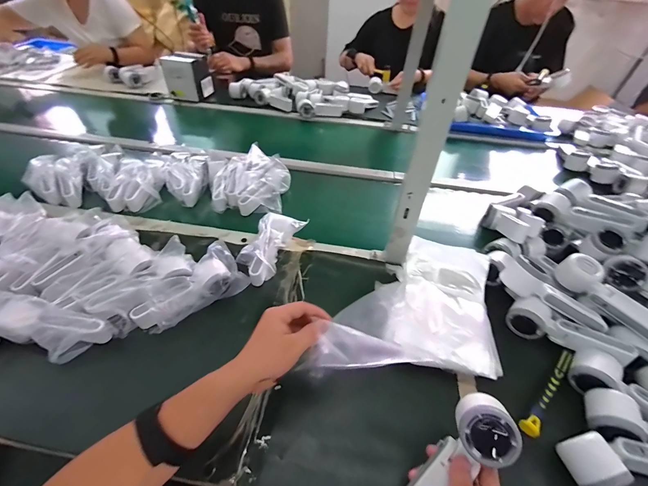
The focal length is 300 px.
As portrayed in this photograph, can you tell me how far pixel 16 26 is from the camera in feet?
4.285

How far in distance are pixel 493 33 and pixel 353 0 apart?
999mm

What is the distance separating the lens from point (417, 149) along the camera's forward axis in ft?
1.478

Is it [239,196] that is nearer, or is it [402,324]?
[402,324]

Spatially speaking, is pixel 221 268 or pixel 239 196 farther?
pixel 239 196

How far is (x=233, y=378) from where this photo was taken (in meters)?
0.350

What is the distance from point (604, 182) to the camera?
0.904 m

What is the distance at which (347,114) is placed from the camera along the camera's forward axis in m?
1.184

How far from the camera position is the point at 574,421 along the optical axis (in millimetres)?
439

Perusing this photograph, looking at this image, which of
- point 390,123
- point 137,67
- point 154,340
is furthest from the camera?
point 137,67

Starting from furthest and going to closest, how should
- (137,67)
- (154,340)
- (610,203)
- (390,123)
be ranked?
1. (137,67)
2. (390,123)
3. (610,203)
4. (154,340)

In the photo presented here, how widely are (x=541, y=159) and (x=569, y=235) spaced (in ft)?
3.307

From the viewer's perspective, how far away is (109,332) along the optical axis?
1.615 feet

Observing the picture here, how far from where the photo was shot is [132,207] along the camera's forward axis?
28.57 inches

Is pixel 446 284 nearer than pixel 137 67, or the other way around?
pixel 446 284

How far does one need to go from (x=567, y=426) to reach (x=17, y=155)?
1.693 metres

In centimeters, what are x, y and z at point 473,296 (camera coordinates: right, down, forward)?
(26.0, 9.3, 52.8)

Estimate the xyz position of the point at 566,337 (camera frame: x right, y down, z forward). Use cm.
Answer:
(39.6, 15.5, 49.8)

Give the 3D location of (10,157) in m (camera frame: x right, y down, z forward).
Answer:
(-1.131, -0.308, 1.093)

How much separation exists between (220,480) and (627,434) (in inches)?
20.79

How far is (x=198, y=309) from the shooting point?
52.1cm

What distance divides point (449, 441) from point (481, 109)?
112.9 centimetres

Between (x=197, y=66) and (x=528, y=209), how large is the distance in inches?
47.45
